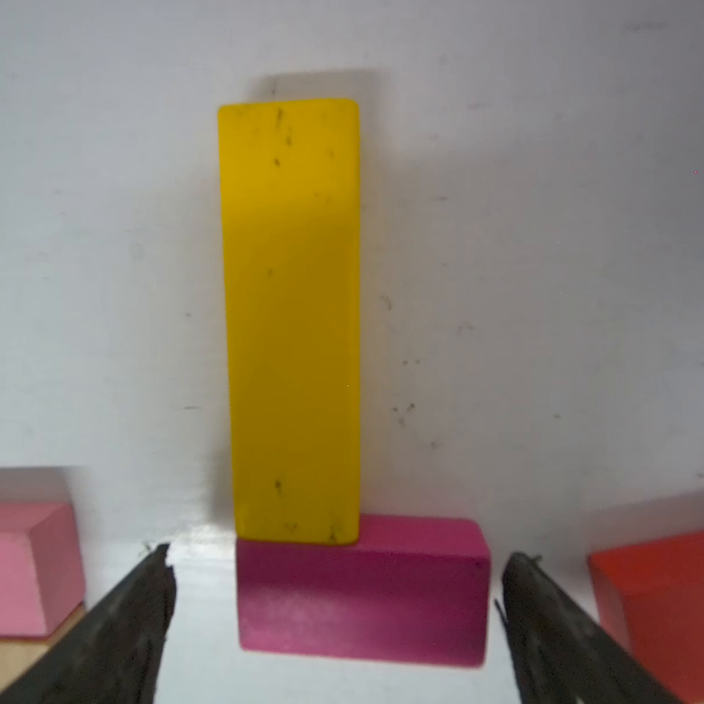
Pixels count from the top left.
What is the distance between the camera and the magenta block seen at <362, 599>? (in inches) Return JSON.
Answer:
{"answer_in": 4}
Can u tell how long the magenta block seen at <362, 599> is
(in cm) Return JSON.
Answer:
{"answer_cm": 6}
